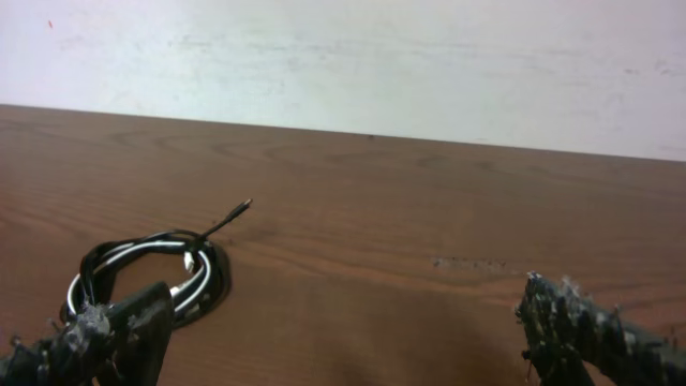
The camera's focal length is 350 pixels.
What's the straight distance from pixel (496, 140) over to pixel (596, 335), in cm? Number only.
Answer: 55.7
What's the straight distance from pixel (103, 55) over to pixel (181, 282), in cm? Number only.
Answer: 55.1
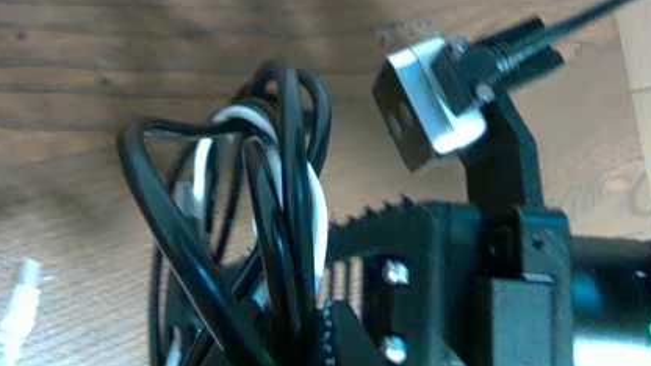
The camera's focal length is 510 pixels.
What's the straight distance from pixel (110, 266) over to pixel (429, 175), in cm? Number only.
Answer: 25.9
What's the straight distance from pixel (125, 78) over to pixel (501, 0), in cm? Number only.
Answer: 41.0
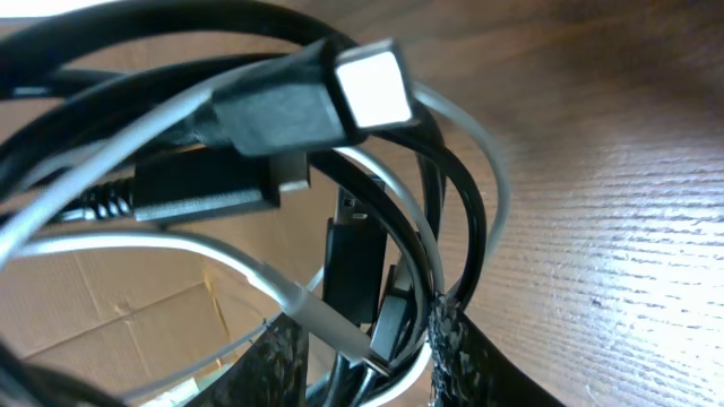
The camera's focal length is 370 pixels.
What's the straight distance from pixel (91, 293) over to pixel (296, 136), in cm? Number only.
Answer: 88.0
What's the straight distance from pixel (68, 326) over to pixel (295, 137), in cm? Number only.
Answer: 89.9
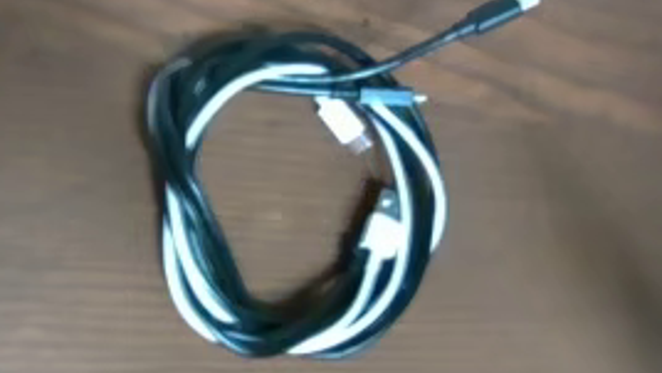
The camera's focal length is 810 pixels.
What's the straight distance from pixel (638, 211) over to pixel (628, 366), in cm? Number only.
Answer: 7.8
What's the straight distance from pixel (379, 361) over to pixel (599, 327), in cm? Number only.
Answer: 13.3
